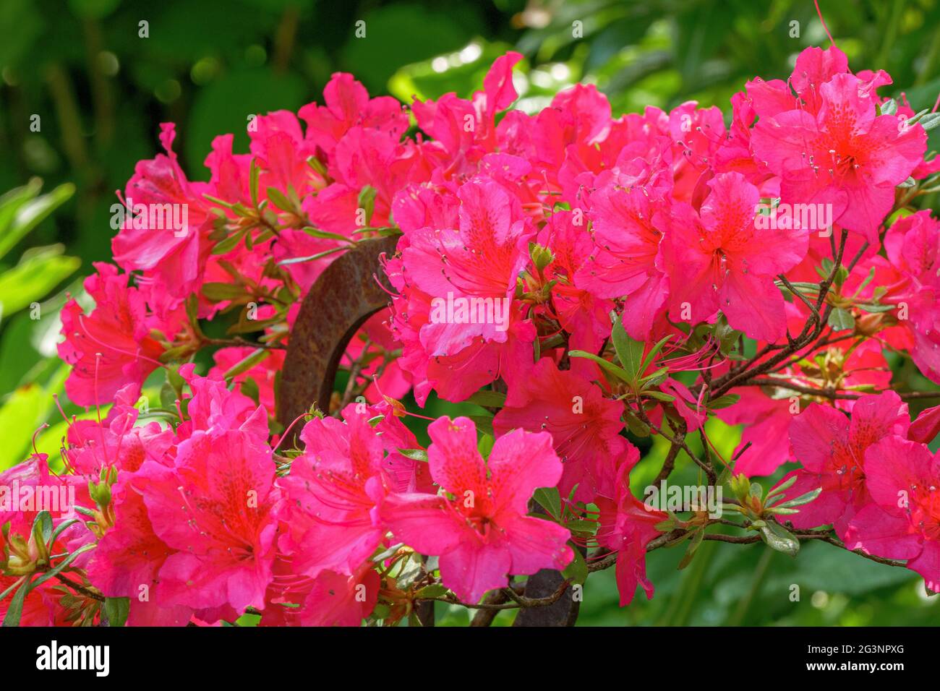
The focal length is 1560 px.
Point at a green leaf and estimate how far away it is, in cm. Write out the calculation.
Location: (312, 256)
Opposite edges: (278, 264), (348, 247)
Span in the image = √((348 − 278)² + (264 − 247)²) = 72 px
Physical span ≈ 2.8 cm
Depth = focal length × physical span ÷ span in the image = 1560 × 2.8 ÷ 72 = 60.7 cm
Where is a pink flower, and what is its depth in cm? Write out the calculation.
Location: (481, 509)
Opposite edges: (472, 421), (489, 588)
Span in the image = √((489 − 472)² + (588 − 421)²) = 168 px
Physical span ≈ 5.3 cm
Depth = focal length × physical span ÷ span in the image = 1560 × 5.3 ÷ 168 = 49.2 cm
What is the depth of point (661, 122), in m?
0.628
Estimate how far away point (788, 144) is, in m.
0.518
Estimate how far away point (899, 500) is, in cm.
52.1
